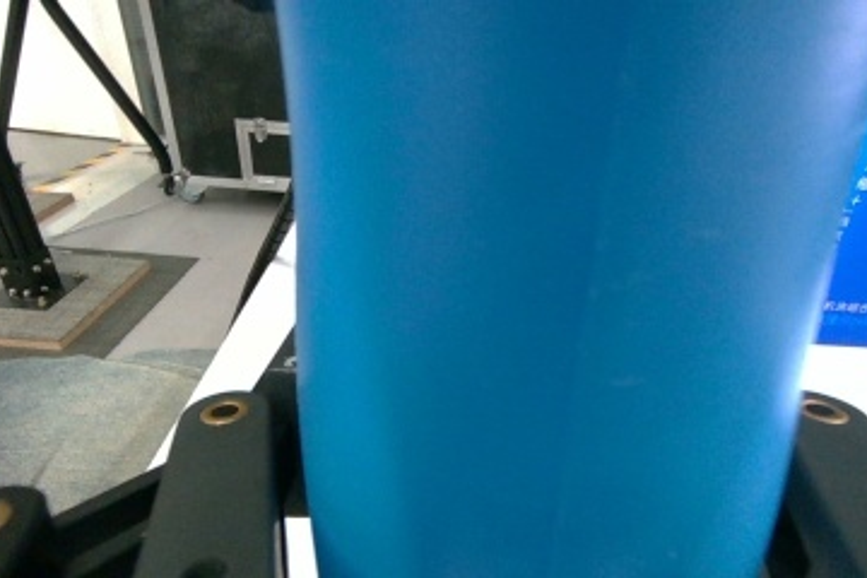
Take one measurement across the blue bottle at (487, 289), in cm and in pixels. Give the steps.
Physical size: about 5.5 cm
Opposite edges: (299, 289), (822, 289)
Apparent size = 822 - 299 = 523 px
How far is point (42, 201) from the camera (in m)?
1.76
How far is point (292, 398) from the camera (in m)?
0.09
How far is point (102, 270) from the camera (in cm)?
146.6
